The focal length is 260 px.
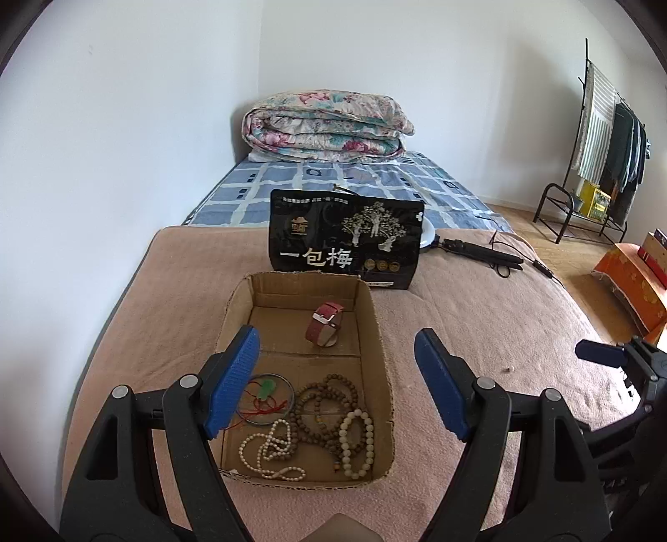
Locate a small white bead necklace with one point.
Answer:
[270,452]

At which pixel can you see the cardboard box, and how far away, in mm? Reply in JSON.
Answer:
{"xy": [374, 334], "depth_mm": 284}

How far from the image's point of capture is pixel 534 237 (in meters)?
1.377

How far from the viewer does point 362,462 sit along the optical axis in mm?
199

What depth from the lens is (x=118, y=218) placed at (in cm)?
33.8

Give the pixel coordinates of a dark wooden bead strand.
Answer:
[322, 407]

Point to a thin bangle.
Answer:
(266, 399)

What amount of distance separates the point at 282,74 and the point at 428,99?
89.3 centimetres

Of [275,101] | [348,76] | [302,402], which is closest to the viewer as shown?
[302,402]

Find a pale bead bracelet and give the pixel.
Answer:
[357, 442]

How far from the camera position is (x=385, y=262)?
1.298 ft

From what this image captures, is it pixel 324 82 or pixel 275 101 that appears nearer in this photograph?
pixel 275 101

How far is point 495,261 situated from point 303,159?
0.848 meters

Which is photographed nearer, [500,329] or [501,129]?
[500,329]

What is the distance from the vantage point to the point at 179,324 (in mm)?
322

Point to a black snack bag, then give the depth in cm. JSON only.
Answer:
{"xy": [346, 246], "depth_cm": 39.3}

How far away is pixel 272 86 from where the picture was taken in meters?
1.197

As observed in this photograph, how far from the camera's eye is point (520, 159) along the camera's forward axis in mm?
1503

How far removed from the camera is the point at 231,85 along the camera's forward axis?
0.789 m

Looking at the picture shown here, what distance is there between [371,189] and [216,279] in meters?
0.597

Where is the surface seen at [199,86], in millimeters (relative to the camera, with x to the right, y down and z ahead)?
(-399, -520, 546)

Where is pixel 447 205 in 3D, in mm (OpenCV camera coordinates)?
(370, -190, 773)

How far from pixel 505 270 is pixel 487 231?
17.1 centimetres
